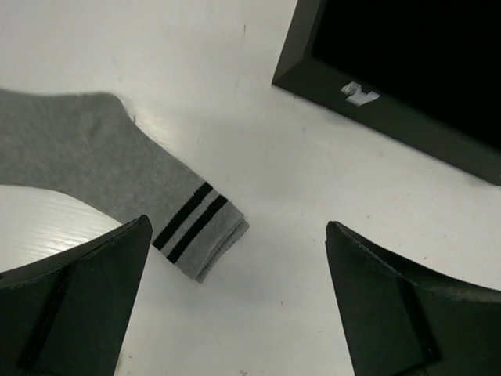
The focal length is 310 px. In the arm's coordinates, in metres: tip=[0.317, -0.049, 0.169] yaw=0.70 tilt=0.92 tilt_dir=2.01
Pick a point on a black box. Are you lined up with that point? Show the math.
Black box: pixel (408, 68)
Spot straight below the gripper: (193, 206)
Gap right in the image ≈ 0.194 m
Gap up in the image ≈ 0.135 m
Image right, in the arm's axes = (cos(yaw), sin(yaw)) = (cos(0.70), sin(0.70)) = (0.765, 0.644)
Image up, in the arm's axes = (-sin(yaw), cos(yaw)) = (-0.644, 0.765)
Move = gap right × image right + gap up × image up = 0.194 × (0.765, 0.644) + 0.135 × (-0.644, 0.765) = (0.061, 0.228) m
Goal = tip + move = (0.317, -0.049) + (0.061, 0.228) = (0.378, 0.179) m
Length of the move = √(0.061² + 0.228²) = 0.236 m
Lined up (within 0.02 m)? 0.236 ≥ 0.02, so no
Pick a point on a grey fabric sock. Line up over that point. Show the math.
Grey fabric sock: pixel (73, 145)
Spot straight below the gripper: (193, 206)
Gap right in the image ≈ -0.105 m
Gap up in the image ≈ 0.056 m
Image right, in the arm's axes = (cos(yaw), sin(yaw)) = (cos(0.70), sin(0.70)) = (0.765, 0.644)
Image up, in the arm's axes = (-sin(yaw), cos(yaw)) = (-0.644, 0.765)
Move = gap right × image right + gap up × image up = -0.105 × (0.765, 0.644) + 0.056 × (-0.644, 0.765) = (-0.116, -0.025) m
Goal = tip + move = (0.317, -0.049) + (-0.116, -0.025) = (0.201, -0.074) m
Length of the move = √((-0.116)² + (-0.025)²) = 0.119 m
Lined up before moving (within 0.02 m)? 0.119 ≥ 0.02, so no
